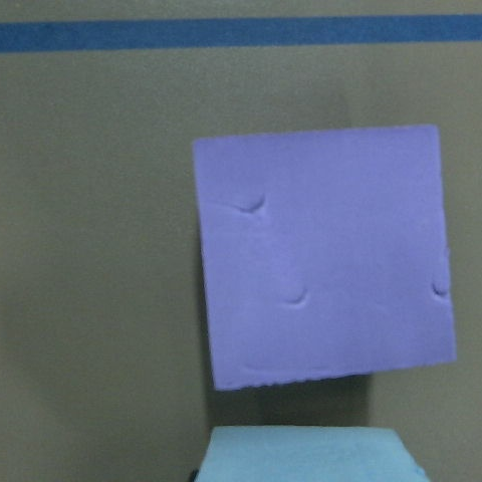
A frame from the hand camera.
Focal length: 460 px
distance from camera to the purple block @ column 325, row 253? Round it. Its depth is about 0.11 metres.
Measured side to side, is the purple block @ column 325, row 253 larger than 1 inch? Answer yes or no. yes
